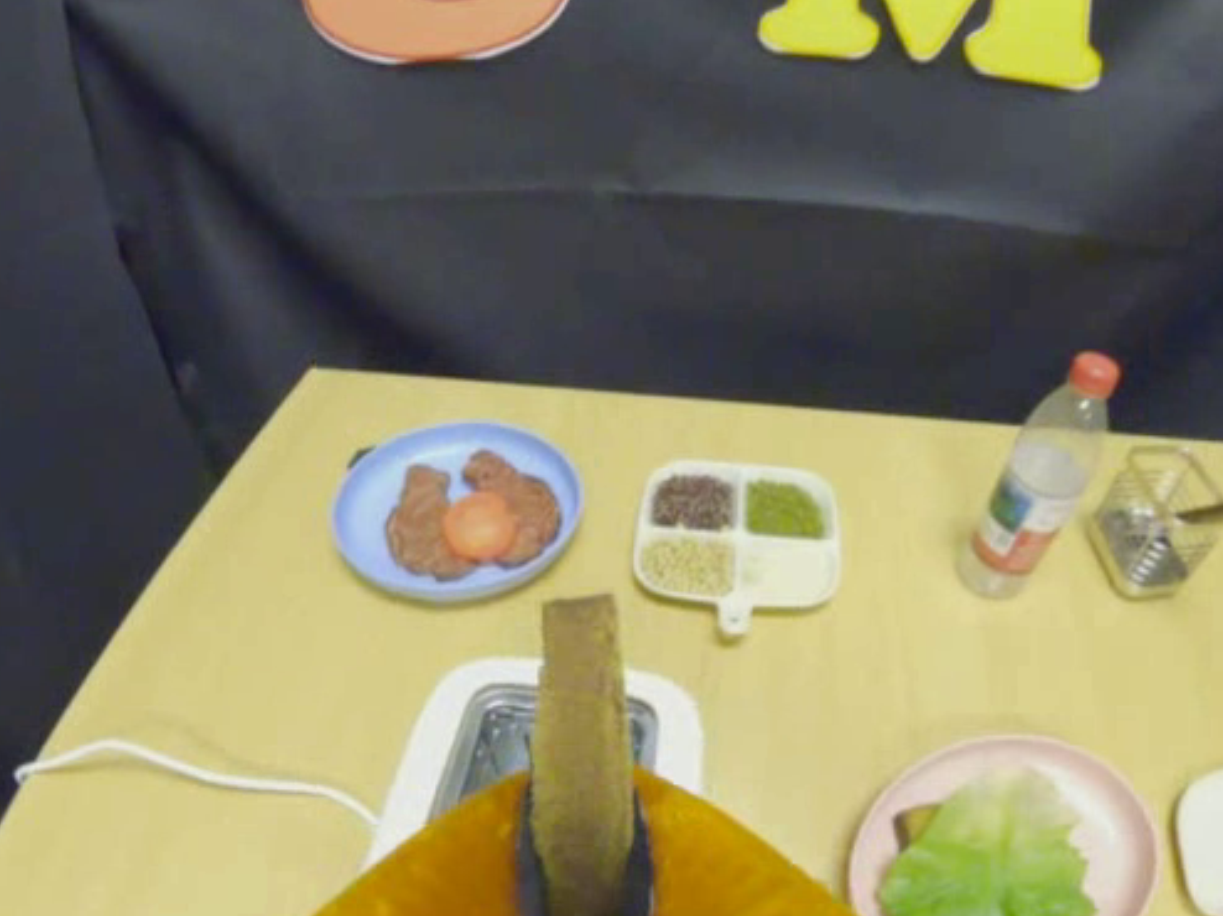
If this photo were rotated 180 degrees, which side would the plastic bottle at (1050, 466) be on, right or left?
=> left
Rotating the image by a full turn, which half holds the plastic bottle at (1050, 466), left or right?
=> right
